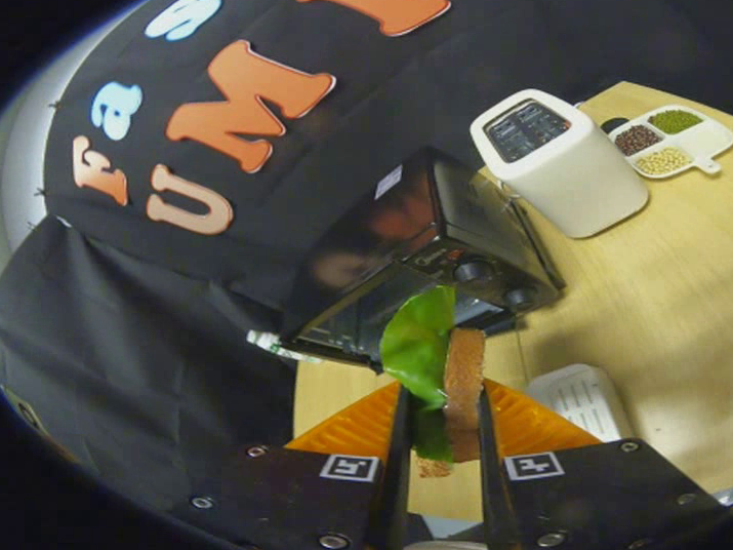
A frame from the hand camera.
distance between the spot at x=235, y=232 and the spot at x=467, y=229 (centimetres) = 81
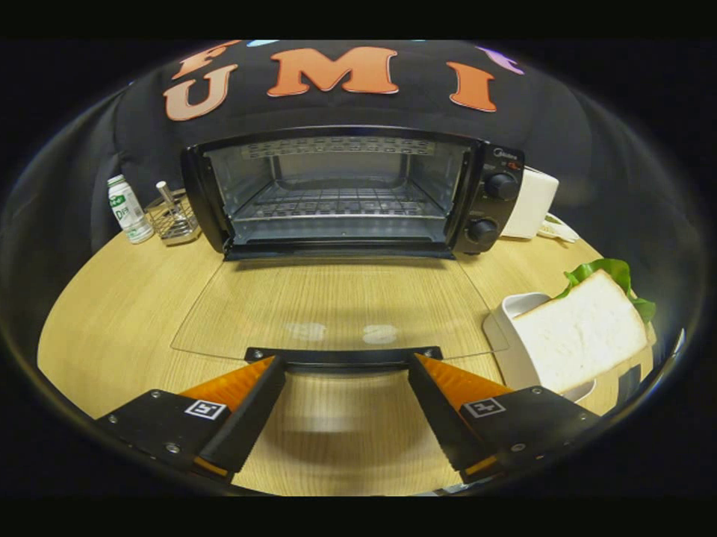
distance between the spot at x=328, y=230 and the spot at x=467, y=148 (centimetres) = 20
